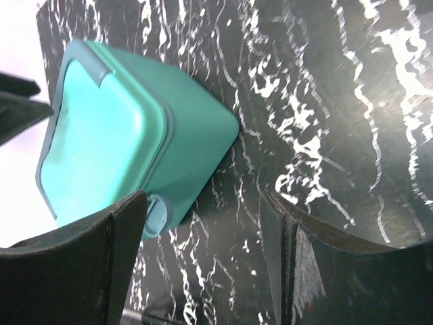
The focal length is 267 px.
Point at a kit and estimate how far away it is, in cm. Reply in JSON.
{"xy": [128, 135], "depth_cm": 21.9}
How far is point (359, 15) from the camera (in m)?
0.245
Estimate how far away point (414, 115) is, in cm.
22.7
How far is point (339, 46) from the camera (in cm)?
25.8
